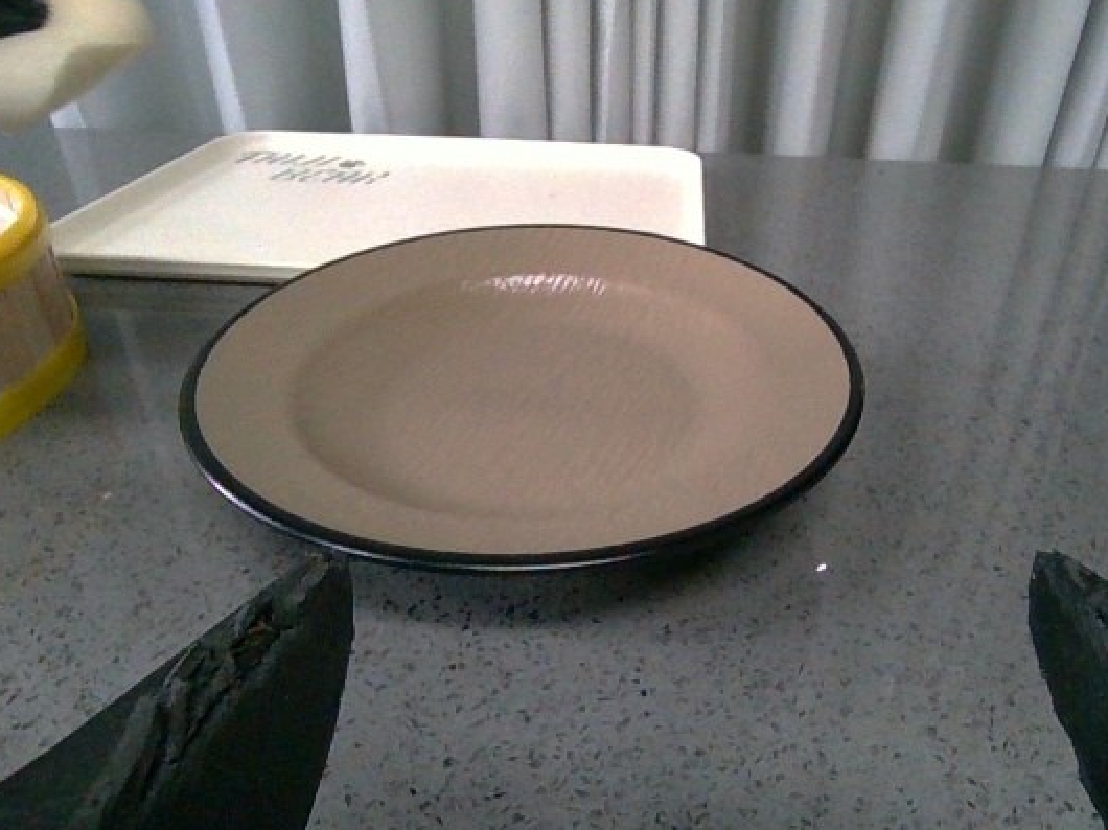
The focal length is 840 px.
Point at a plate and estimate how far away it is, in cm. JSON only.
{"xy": [523, 389], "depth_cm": 33.1}
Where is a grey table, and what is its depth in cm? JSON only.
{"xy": [983, 400], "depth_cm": 36.4}
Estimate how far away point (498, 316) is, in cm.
36.3
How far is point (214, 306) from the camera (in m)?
0.432
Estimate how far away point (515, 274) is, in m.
0.373
